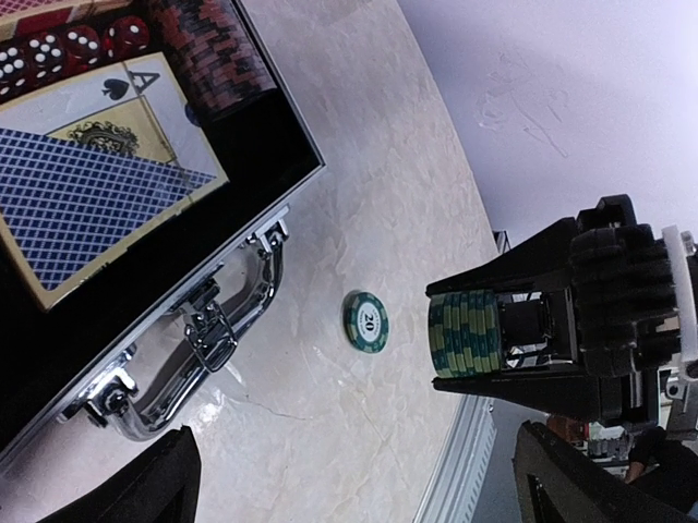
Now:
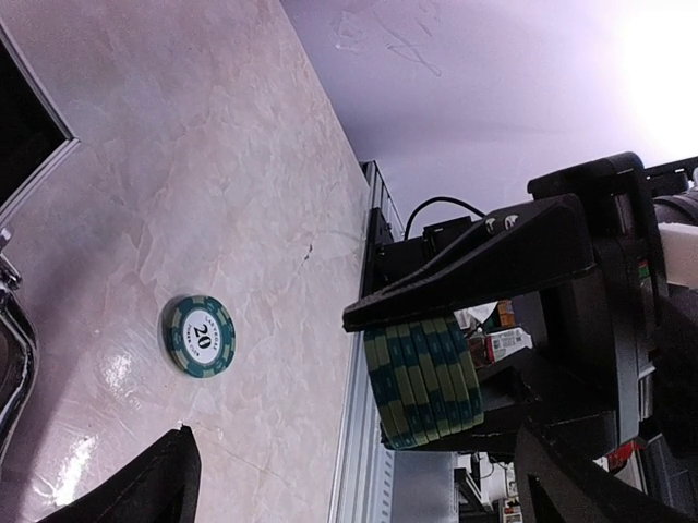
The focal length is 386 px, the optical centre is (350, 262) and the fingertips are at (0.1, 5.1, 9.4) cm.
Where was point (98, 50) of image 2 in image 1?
[318, 108]
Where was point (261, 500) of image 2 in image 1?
[376, 464]
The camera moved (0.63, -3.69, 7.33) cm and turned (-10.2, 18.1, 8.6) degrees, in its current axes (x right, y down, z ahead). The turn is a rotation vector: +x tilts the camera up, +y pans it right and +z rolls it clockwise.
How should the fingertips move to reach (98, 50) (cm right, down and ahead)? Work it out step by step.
In image 1: (318, 108)
Lens distortion: too large to triangulate
Estimated depth: about 14.0 cm
Right of the camera: about -12.3 cm
Down from the camera: about -10.3 cm
Offset = (right, down, depth) - fingertips = (-12.3, -10.3, 14.0) - (0.1, 5.1, 9.4) = (-12.4, -15.4, 4.6) cm
Would the fingertips close on that exact spot? no
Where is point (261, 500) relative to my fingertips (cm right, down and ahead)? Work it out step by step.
In image 1: (376, 464)
Lens distortion: too large to triangulate
Estimated depth: about 18.3 cm
Right of the camera: about -5.0 cm
Down from the camera: about 13.3 cm
Offset = (right, down, depth) - fingertips = (-5.0, 13.3, 18.3) - (0.1, 5.1, 9.4) = (-5.1, 8.2, 8.9) cm
Would the fingertips close on that exact spot? no
